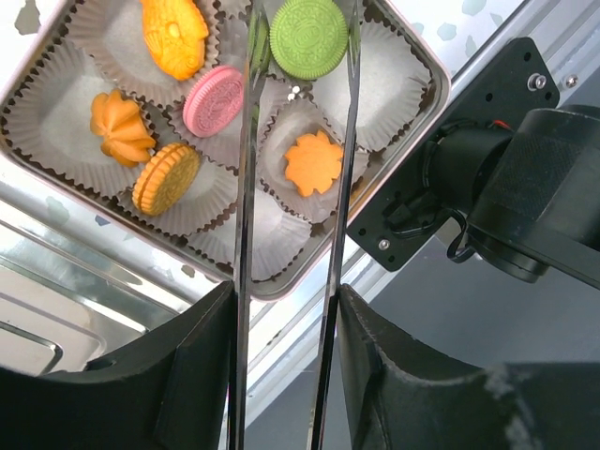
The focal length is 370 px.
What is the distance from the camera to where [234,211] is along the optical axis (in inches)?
9.13

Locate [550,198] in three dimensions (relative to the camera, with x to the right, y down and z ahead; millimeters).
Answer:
(111, -14, 165)

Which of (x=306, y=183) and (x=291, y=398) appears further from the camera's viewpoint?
(x=291, y=398)

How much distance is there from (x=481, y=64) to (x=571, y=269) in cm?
18.1

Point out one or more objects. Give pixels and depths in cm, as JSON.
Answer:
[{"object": "orange swirl cookie", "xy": [122, 127], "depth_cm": 19.5}, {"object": "pink round cookie", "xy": [214, 99], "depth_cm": 20.1}, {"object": "orange fish-shaped cookie", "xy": [173, 36], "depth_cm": 19.0}, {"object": "orange flower cookie", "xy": [313, 162], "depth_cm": 24.7}, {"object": "orange round sandwich cookie", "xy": [166, 178], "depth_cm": 20.1}, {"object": "square metal tin", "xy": [437, 89], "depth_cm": 22.6}]

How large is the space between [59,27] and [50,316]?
0.627 ft

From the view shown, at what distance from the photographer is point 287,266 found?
26.4cm

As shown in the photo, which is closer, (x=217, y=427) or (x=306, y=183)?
(x=217, y=427)

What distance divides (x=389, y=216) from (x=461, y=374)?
0.770 ft

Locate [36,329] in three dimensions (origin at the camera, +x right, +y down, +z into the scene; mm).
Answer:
(-193, 72, 258)

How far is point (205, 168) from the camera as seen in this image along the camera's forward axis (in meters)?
0.238

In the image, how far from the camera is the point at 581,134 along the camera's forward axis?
15.8 centimetres

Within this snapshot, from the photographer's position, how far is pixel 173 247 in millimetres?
220

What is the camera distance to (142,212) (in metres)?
0.215

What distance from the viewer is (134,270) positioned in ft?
0.859

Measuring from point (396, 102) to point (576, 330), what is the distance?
383mm

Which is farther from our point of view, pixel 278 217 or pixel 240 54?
pixel 278 217

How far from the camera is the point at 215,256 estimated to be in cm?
24.2
